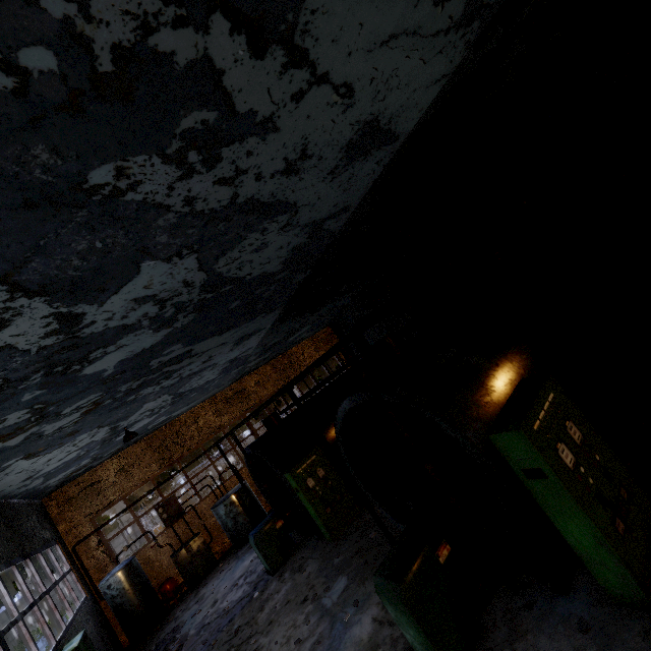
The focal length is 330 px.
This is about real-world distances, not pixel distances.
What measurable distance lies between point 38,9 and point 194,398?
15576 mm

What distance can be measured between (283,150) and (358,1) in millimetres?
1607

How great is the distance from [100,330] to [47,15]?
4228 millimetres

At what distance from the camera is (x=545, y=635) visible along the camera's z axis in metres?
4.13

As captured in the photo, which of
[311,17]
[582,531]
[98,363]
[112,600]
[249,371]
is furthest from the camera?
[249,371]

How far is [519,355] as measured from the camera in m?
5.82

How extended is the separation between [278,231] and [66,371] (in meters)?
4.42

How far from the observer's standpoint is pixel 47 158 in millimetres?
2520

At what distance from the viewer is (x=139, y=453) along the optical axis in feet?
52.8

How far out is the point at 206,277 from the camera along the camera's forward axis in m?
5.82

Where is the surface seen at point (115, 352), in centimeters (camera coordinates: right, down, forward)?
(-397, 51, 615)

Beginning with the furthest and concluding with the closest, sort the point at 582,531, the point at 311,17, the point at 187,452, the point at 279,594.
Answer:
1. the point at 187,452
2. the point at 279,594
3. the point at 582,531
4. the point at 311,17

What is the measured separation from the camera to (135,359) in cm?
705

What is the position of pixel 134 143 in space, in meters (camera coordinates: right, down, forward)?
(-1.67, -1.59, 2.86)

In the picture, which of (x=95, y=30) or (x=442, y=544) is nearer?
(x=95, y=30)

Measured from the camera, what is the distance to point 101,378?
6797 mm

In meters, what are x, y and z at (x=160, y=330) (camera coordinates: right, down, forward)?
(-3.31, 0.09, 6.53)

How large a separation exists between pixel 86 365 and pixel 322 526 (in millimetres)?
7916

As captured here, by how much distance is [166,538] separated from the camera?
596 inches

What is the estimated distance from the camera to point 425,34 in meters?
3.94

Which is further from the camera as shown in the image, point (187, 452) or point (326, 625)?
point (187, 452)

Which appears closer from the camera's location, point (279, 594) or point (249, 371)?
point (279, 594)

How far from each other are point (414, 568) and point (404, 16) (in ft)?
22.8
